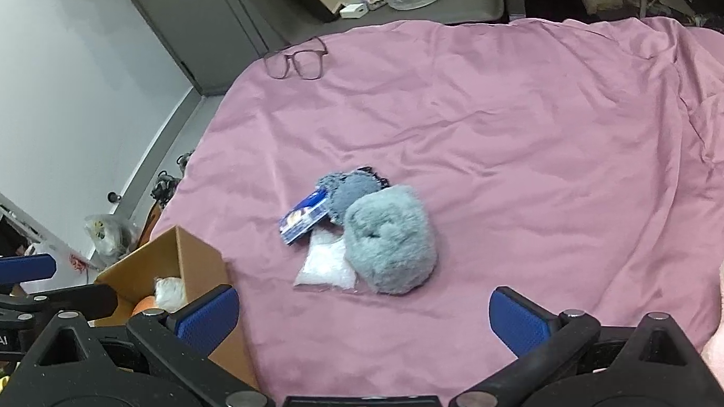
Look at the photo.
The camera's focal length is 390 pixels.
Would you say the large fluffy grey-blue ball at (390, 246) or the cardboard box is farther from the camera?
the cardboard box
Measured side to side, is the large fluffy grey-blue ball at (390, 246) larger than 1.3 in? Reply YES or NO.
YES
